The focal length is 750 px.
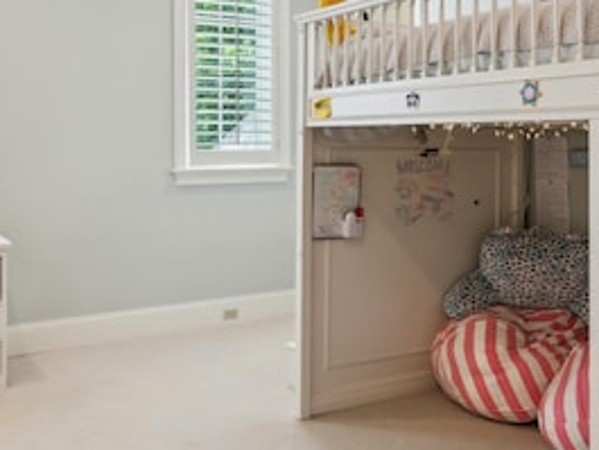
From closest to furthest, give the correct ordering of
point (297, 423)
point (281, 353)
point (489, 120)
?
point (489, 120) < point (297, 423) < point (281, 353)

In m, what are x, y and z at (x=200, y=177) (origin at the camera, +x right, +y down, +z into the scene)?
(-0.62, -0.31, 4.67)

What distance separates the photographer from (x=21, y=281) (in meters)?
4.19

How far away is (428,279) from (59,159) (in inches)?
85.4

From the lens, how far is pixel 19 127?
13.4ft

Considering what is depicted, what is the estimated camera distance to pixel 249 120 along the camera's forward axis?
485 cm

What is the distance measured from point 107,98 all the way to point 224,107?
2.53ft

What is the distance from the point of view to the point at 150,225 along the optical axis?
14.9ft

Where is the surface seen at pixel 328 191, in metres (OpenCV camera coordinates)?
(0.13, -0.16, 3.31)

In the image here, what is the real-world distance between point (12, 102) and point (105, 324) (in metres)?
1.38

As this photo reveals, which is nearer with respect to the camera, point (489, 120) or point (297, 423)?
point (489, 120)

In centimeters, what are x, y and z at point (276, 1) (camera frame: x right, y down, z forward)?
(-15, -150, 485)

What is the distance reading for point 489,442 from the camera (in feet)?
9.99

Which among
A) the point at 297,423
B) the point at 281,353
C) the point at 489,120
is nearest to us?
the point at 489,120

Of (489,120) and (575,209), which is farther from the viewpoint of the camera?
(575,209)

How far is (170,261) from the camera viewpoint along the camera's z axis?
15.2ft

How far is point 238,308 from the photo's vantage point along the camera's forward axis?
16.1 ft

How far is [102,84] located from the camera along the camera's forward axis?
14.2 ft

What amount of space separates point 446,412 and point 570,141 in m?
1.45

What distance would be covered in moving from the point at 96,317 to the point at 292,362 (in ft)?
4.00

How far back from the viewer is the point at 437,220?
367cm

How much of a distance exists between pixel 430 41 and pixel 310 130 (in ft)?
2.70

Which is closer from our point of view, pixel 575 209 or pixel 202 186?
pixel 575 209
